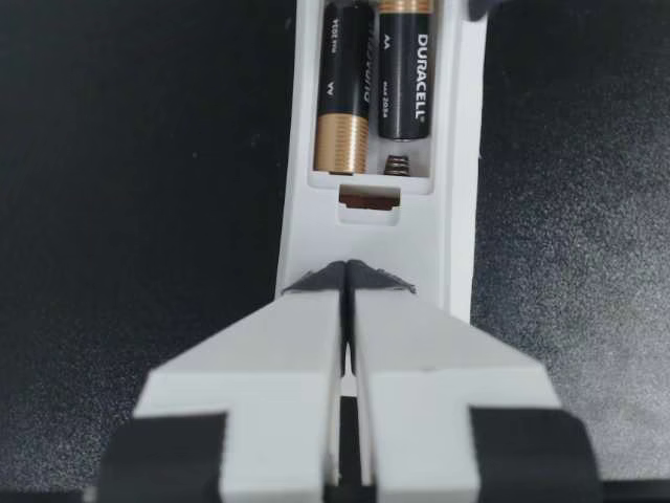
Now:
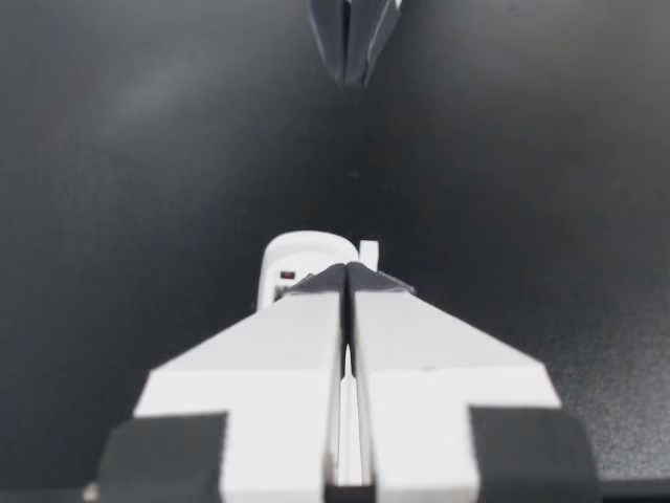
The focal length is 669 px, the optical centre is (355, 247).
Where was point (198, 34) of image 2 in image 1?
out of view
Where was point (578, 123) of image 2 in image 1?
out of view
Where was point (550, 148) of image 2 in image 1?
out of view
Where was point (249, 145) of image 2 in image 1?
out of view
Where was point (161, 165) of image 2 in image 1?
out of view
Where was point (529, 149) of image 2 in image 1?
out of view
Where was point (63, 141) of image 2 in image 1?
out of view
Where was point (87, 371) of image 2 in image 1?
[28, 122]
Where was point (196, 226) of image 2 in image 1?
out of view
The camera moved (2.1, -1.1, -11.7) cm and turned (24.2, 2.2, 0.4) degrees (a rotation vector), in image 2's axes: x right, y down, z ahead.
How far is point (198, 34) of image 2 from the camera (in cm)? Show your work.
In image 1: out of view, so can't triangulate
Estimated depth ≈ 39.6 cm
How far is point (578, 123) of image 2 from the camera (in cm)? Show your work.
In image 1: out of view, so can't triangulate
Estimated depth ≈ 37.6 cm
